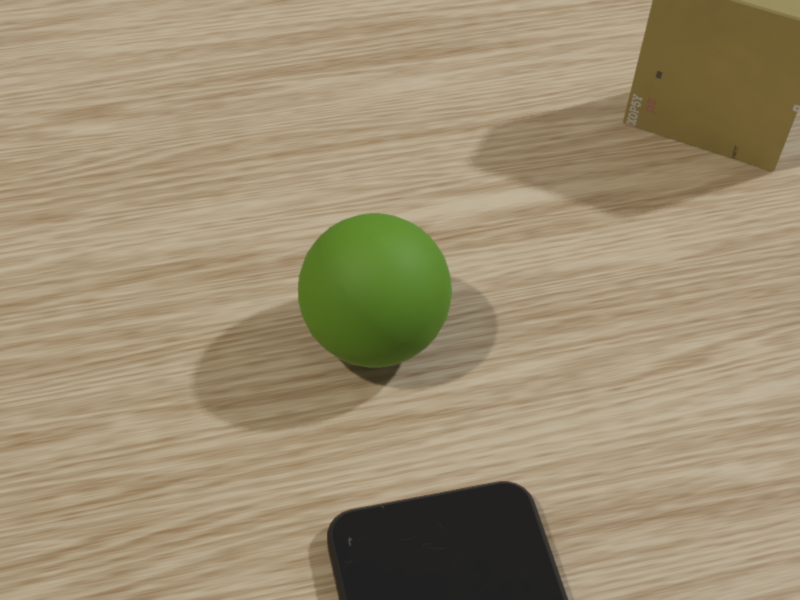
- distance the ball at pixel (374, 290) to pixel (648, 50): 182 millimetres
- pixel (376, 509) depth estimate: 412 millimetres
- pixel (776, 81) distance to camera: 500 millimetres
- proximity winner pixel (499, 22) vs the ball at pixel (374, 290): The ball at pixel (374, 290)
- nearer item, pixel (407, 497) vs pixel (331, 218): Pixel (407, 497)
